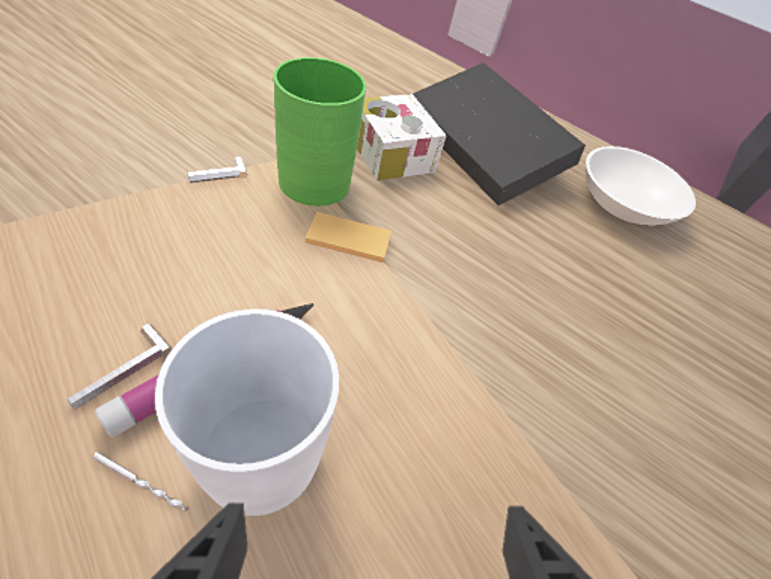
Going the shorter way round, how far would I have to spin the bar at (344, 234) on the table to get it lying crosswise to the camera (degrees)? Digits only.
11
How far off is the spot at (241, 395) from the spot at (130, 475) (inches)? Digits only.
2.5
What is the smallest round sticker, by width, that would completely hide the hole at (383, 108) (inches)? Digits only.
1.2
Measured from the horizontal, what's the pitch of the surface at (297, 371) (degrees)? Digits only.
88
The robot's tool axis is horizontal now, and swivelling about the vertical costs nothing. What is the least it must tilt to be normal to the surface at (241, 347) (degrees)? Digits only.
1
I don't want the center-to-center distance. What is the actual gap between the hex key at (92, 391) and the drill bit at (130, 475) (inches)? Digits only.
1.1
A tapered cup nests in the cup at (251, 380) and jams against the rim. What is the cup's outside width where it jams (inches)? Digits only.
2.5
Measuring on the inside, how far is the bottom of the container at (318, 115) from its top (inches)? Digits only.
3.4
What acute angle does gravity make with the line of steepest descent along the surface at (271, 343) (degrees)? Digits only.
1
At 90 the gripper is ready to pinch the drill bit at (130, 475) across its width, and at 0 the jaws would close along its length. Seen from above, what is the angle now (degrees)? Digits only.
25
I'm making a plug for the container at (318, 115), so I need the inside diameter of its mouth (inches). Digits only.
2.4
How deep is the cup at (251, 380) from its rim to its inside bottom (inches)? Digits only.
3.2
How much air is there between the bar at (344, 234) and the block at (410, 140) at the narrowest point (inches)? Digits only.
2.6
